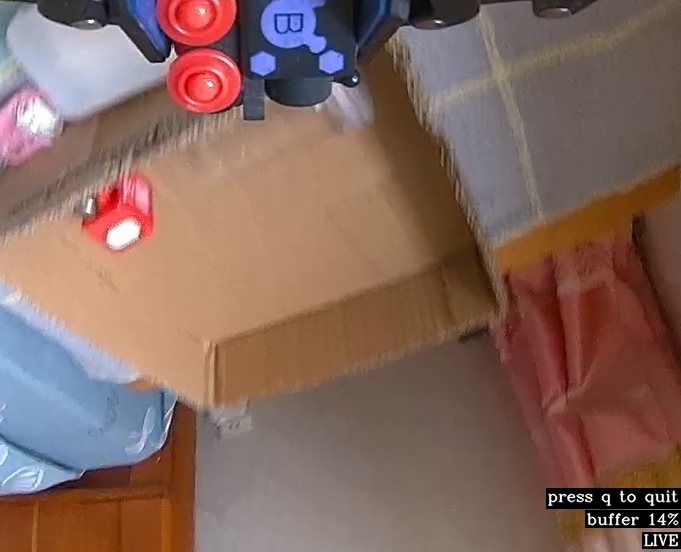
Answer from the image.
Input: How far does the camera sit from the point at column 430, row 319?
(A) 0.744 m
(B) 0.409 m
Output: B
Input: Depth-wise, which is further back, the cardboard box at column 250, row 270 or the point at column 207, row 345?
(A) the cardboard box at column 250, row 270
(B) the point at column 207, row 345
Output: B
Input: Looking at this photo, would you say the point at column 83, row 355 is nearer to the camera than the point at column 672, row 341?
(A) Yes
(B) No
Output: A
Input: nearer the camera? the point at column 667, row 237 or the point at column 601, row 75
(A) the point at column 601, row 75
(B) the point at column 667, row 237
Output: A
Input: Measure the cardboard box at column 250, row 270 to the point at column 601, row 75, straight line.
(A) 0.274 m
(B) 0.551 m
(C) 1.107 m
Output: A
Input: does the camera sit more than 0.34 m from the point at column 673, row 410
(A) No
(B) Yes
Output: B
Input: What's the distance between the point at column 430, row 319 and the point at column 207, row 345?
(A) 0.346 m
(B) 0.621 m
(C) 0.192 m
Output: C
